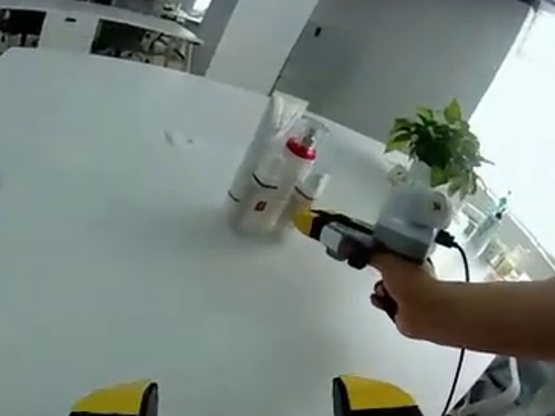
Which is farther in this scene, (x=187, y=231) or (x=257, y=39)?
(x=257, y=39)

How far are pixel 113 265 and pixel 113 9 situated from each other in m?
2.918

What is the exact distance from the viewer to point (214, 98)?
2.938 feet

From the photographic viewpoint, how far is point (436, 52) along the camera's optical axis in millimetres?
2313

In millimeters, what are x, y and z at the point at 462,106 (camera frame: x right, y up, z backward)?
(1485, 827, -2183)

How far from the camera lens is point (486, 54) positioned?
77.89 inches

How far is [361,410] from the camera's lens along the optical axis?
0.266 feet

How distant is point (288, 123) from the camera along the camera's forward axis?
0.388 metres

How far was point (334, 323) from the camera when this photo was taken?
1.209ft

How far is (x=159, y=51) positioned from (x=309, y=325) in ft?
13.705

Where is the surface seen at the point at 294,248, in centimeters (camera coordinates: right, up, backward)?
(2.4, -5.7, -45.8)

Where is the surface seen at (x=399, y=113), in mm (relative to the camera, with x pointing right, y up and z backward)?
(1075, 826, -2600)

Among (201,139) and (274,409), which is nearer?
(274,409)

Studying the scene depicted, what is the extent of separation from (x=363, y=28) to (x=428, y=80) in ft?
3.126

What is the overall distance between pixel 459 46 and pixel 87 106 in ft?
9.056

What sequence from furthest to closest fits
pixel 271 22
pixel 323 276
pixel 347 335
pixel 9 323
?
pixel 271 22, pixel 323 276, pixel 347 335, pixel 9 323

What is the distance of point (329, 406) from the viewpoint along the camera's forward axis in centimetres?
26.9

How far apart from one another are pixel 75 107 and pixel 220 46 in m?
2.275

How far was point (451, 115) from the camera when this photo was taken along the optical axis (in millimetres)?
1029

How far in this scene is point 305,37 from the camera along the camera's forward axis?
341.5 cm

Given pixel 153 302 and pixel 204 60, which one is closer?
pixel 153 302

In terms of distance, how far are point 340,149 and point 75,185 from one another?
89.6 centimetres

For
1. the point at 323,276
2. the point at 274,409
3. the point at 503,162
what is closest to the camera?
the point at 274,409
